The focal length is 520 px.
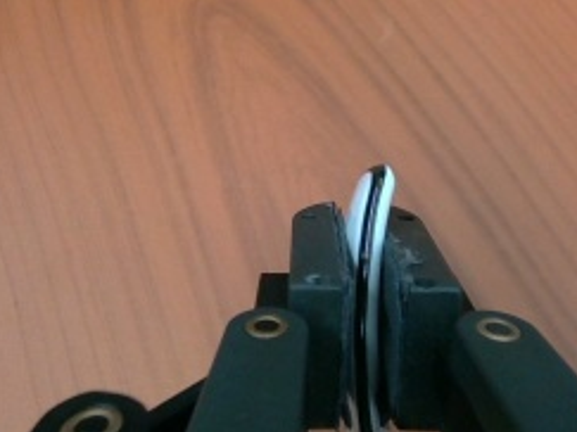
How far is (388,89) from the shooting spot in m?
0.151

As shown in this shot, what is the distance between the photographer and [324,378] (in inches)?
3.00

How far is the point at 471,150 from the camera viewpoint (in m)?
0.142

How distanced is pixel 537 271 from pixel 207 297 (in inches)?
3.28

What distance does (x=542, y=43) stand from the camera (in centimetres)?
15.3

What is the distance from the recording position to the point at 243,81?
0.156 m

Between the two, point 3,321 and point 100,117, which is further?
point 100,117

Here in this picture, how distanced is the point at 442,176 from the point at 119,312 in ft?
0.302

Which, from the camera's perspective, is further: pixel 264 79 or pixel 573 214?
pixel 264 79

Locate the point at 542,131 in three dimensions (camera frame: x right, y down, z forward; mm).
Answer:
(71, -24, 142)

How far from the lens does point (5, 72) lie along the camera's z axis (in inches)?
6.46

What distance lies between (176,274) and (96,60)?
0.252 ft

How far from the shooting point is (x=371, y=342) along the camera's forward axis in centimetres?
8.2

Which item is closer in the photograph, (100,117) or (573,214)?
(573,214)

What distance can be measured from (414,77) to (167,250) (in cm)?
8.7

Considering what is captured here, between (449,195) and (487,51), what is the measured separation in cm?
5.1

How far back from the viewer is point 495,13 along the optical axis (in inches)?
6.25

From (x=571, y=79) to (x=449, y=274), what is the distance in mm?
104

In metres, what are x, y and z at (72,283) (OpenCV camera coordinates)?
(-0.056, 0.018, 0.136)

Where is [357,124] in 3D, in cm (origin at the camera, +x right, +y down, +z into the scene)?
(2.0, -2.6, 14.8)

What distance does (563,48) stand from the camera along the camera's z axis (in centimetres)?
15.2
